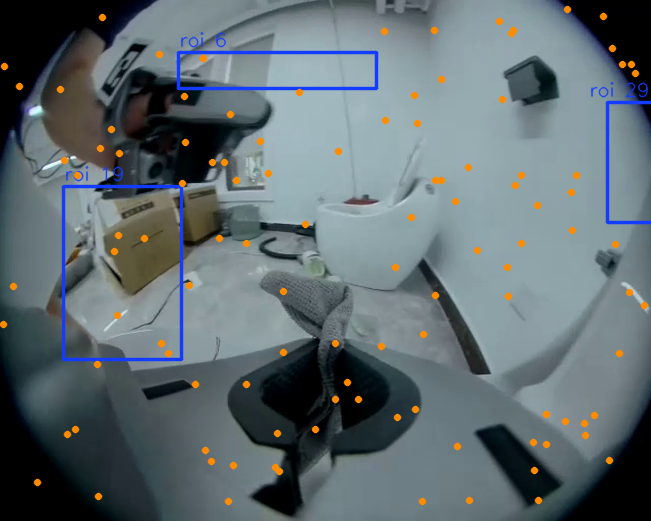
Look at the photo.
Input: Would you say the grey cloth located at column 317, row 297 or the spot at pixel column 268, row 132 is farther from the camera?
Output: The spot at pixel column 268, row 132 sits farther back.
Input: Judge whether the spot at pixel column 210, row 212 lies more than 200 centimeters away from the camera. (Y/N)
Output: N.
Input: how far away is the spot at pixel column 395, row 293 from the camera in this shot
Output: 87.8 centimeters from the camera.
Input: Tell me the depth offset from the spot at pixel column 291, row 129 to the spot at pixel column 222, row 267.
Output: I'd say -25.1 centimeters.
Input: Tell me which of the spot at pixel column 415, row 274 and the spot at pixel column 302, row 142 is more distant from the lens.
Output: That's the spot at pixel column 302, row 142.
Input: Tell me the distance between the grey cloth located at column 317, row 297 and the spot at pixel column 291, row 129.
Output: Roughly 183.2 centimeters in a straight line.
